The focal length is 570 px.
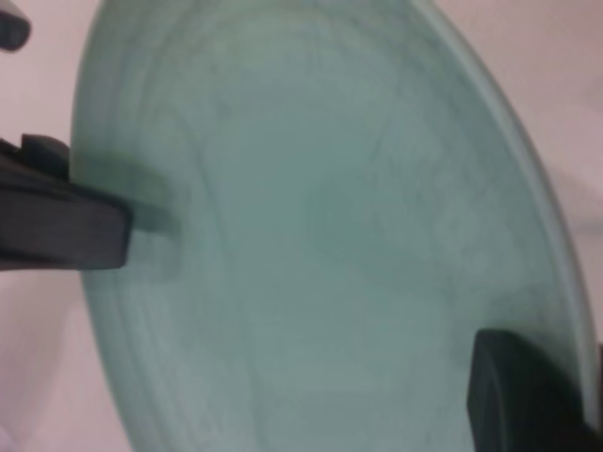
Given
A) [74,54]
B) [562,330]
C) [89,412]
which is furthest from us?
[74,54]

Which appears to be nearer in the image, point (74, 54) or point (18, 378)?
point (18, 378)

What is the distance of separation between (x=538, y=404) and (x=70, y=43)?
0.586 m

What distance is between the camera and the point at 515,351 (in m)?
0.113

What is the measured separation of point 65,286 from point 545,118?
0.389 m

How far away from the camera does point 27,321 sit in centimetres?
50.6

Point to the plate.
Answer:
[330, 235]

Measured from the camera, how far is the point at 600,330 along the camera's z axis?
24.8cm

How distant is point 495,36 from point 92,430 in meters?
0.376

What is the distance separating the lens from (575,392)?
11.1cm

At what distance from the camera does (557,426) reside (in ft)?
0.291

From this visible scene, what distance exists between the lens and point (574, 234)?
0.264 metres

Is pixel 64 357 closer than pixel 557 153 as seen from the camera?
No

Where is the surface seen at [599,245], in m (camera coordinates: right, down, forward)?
(0.134, 0.006, 0.256)

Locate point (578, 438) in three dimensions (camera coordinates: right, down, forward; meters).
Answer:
(0.042, 0.031, 0.086)

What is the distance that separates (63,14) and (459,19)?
0.440m

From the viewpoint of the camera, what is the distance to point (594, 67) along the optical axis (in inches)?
10.82

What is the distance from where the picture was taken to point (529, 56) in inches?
11.60
